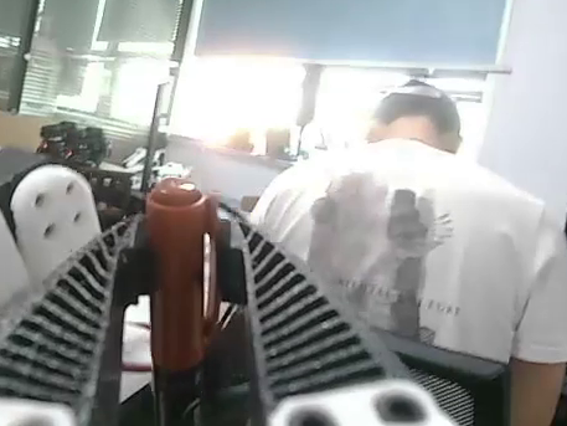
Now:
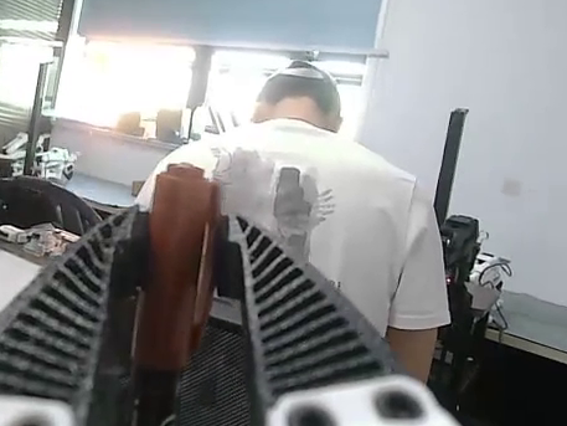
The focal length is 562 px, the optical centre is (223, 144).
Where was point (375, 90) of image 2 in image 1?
[496, 107]
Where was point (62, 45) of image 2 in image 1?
[177, 65]
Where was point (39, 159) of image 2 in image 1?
[155, 173]
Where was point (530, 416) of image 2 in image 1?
out of view
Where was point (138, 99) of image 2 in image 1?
[249, 116]
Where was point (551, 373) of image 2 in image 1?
out of view
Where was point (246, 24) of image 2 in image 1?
[357, 41]
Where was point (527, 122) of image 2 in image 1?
out of view
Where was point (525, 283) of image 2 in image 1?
out of view
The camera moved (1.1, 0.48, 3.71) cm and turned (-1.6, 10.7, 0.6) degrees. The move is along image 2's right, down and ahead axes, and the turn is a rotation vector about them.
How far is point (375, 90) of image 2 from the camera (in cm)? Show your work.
Match in image 1: (496, 107)
Lens distortion: small
With the camera's turn undone = (496, 107) rotated by (1.6, -10.7, -0.6) degrees = (376, 92)
Shift in y = 92 - 90 = 2 px, too small to triangulate
Estimated depth ≈ 208.2 cm
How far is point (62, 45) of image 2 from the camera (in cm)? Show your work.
Match in image 1: (177, 65)
Lens distortion: small
With the camera's turn undone = (177, 65) rotated by (1.6, -10.7, -0.6) degrees = (67, 47)
Shift in x = 67 - 62 = 5 px, too small to triangulate
Estimated depth ≈ 300.3 cm
